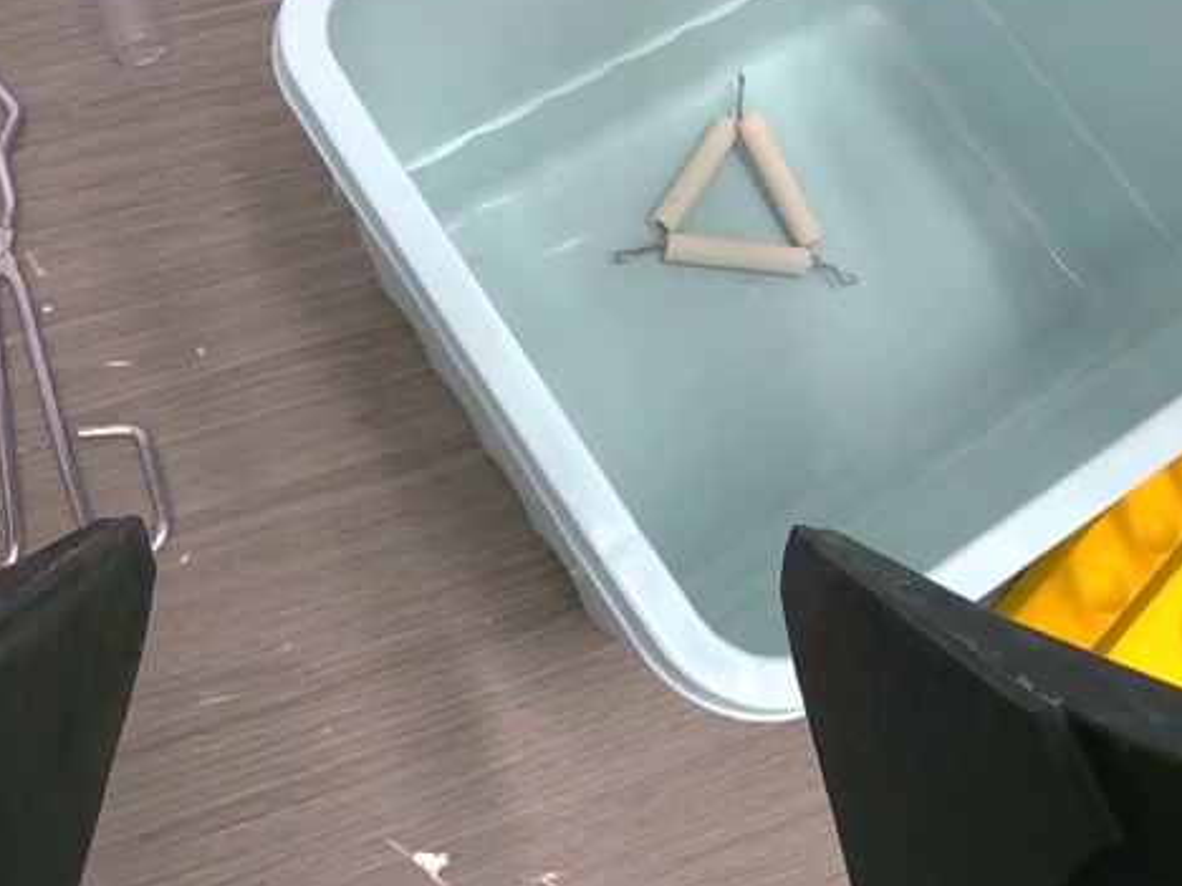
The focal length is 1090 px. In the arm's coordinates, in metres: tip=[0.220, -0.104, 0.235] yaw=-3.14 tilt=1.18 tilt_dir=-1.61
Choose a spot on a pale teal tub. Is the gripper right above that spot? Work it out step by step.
Pale teal tub: at (1155, 132)
Going straight down, the gripper lands at: (400, 669)
Gap right in the picture ~ 0.256 m
Gap up in the picture ~ 0.179 m
Picture right, in the arm's axes = (cos(yaw), sin(yaw)) = (cos(-3.14), sin(-3.14)) = (-1.000, -0.002)
Picture up, in the arm's axes = (-sin(yaw), cos(yaw)) = (0.002, -1.000)
Move = gap right * picture right + gap up * picture up = 0.256 * (-1.000, -0.002) + 0.179 * (0.002, -1.000) = (-0.256, -0.180) m
Goal = tip + move = (0.220, -0.104) + (-0.256, -0.180) = (-0.036, -0.284) m
Distance to move = sqrt((-0.256)**2 + (-0.180)**2) = 0.313 m
Lined up (within 0.02 m)? 0.313 >= 0.02, so no
